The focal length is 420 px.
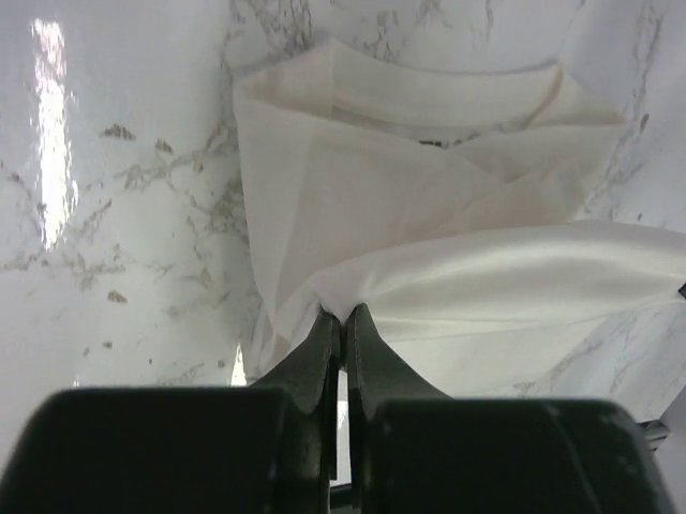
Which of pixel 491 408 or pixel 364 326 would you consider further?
pixel 364 326

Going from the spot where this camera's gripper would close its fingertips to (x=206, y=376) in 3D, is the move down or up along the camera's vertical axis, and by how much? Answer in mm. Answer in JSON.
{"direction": "down", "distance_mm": 61}

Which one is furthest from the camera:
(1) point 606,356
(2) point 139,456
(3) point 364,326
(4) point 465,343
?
(1) point 606,356

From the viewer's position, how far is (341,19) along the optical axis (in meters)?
0.205

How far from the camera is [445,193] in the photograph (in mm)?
266

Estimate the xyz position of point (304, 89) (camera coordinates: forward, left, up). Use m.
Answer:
(0.206, 0.022, 0.083)

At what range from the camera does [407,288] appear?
0.171m

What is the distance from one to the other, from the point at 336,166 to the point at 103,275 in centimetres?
13.8

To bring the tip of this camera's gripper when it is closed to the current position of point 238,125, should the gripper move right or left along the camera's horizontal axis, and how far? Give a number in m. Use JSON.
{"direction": "left", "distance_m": 0.051}

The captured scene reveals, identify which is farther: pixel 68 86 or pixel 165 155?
pixel 165 155

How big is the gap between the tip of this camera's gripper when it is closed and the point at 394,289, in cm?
2.6

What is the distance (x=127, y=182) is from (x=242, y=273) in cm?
8.1

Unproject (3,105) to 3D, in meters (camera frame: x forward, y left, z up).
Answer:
(0.173, 0.144, 0.064)

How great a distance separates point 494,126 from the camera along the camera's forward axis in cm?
26.4

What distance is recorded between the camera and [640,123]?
1.040ft

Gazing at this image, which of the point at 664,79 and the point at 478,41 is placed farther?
the point at 664,79

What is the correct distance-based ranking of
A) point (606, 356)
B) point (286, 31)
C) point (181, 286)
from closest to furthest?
point (286, 31) → point (181, 286) → point (606, 356)

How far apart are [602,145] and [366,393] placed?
315 millimetres

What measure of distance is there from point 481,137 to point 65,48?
219 mm

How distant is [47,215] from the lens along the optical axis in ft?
0.654

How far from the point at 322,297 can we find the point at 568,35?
0.235 meters

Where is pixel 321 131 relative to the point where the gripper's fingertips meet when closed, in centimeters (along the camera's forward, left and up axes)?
(6.7, 1.3, 8.4)

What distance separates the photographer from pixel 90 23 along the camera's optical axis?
0.560 feet

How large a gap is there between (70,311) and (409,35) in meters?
0.236

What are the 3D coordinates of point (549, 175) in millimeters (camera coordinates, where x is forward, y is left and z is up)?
(294, -141, 59)

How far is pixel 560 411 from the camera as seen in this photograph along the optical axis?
1.29 inches

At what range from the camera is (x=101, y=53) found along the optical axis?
177mm
